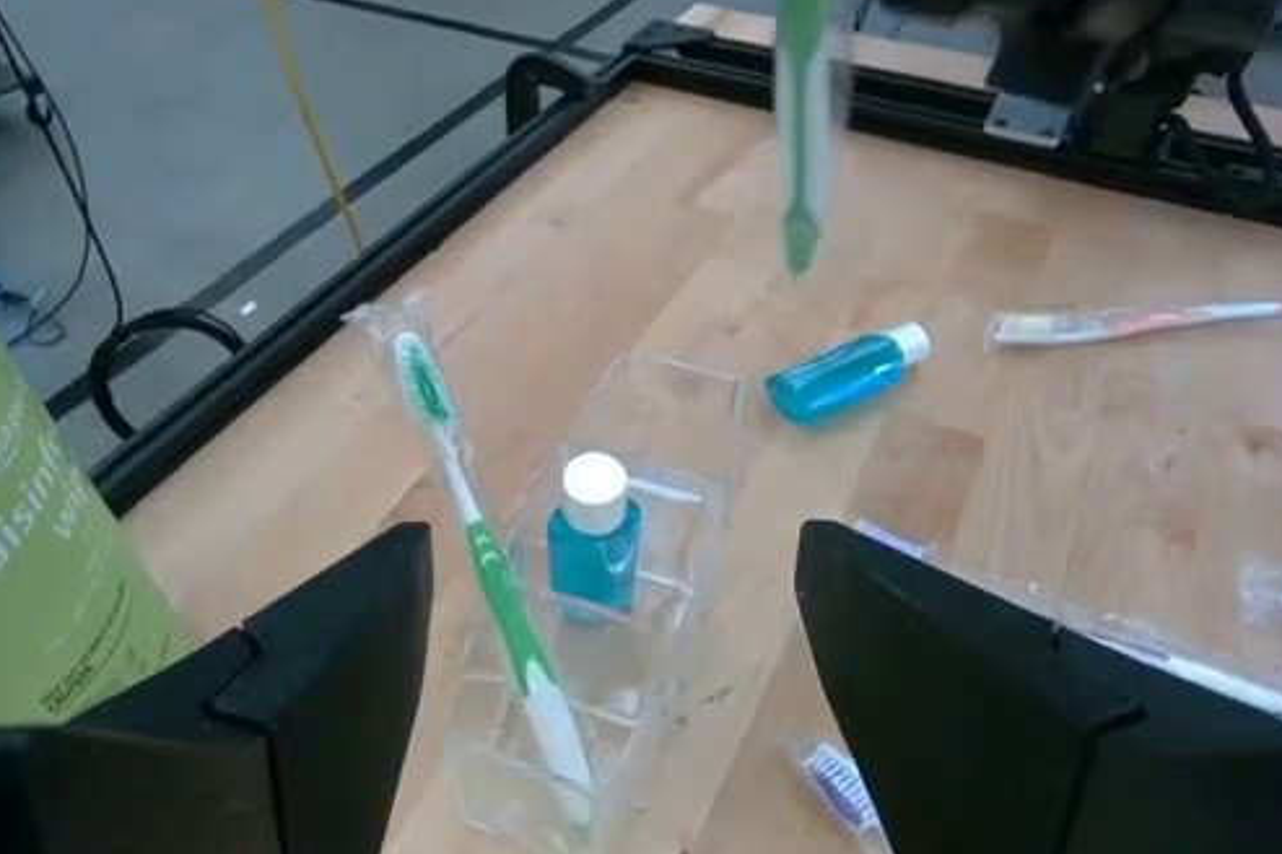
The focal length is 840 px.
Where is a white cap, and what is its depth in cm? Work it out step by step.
Location: (592, 476)
Endpoints: (594, 452), (594, 533)
Size in the image = 533 - 452 = 81 px
Actual size: about 3.0 cm
Distance from the camera = focal length * actual size / size in the image = 840 * 3.0 / 81 = 31.1 cm
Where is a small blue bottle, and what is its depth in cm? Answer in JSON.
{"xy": [829, 382], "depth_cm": 42.9}
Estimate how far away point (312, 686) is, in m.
0.066
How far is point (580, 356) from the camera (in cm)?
47.8
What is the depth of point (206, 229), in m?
2.138
